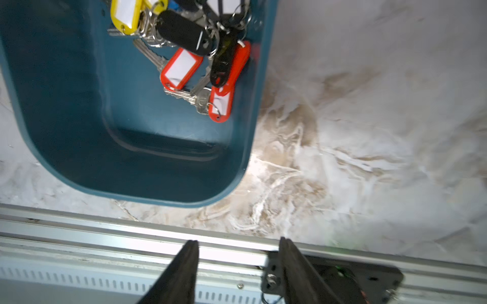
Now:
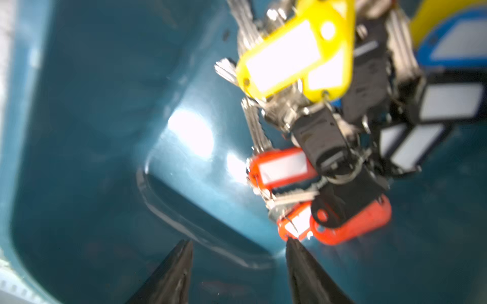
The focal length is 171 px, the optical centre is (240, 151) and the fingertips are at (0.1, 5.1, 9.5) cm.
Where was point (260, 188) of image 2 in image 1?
[177, 90]
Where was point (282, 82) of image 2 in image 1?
[135, 11]
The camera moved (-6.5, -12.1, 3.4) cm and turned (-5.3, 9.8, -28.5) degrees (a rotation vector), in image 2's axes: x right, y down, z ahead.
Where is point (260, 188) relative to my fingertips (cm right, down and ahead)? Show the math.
Same point in image 1: (177, 90)
Lens distortion: small
Corrected for the turn = (177, 90) rotated by (5.3, -9.8, 28.5) degrees = (185, 34)
Shift in y = 34 - 188 = -154 px
Pixels from centre = 34 - 151 = -117 px
Depth = (focal length * move down - pixels from centre * move ahead) / shift = (171 * (-12.1) - (-117) * 3.4) / (-154) = (-2069.1 - (-397.8)) / (-154) = -1671.3 / (-154) = 10.9 cm
Right of the camera = (x - centre x) * depth / focal length = (260 - 240) * 10.9 / 171 = 1.3 cm
Down from the camera = (y - centre y) * depth / focal length = (188 - 151) * 10.9 / 171 = 2.4 cm
From the fingertips = (right, down, depth) - fingertips = (1.3, 2.4, 10.9) - (0.1, 5.1, 9.5) = (1.2, -2.7, 1.4) cm
Is that point where the fingertips would close? no
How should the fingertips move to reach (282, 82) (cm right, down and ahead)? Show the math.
Same point in image 1: (135, 11)
Lens distortion: small
Corrected for the turn = (135, 11) rotated by (5.3, -9.8, 28.5) degrees = (183, -82)
Shift in y = -82 - 82 = -164 px
Pixels from centre = -82 - 151 = -233 px
Depth = (focal length * move down - pixels from centre * move ahead) / shift = (171 * (-12.1) - (-233) * 3.4) / (-164) = (-2069.1 - (-792.2)) / (-164) = -1276.9 / (-164) = 7.8 cm
Right of the camera ~ 2.0 cm
Down from the camera ~ -2.9 cm
From the fingertips = (right, down, depth) - fingertips = (2.0, -2.9, 7.8) - (0.1, 5.1, 9.5) = (1.9, -8.0, -1.7) cm
Is that point where the fingertips would close? no
